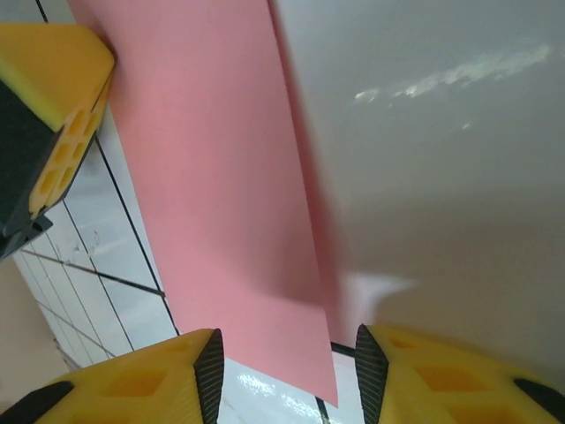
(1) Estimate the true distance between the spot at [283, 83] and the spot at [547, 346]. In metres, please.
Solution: It's about 0.078 m.
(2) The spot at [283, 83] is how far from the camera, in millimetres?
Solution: That's 83 mm.
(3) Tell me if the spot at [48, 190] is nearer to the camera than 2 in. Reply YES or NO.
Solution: NO
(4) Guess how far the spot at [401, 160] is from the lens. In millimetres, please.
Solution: Close to 71 mm.
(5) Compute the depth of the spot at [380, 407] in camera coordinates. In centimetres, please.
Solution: 7.3 cm or so.
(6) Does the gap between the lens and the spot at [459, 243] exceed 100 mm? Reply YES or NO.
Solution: NO
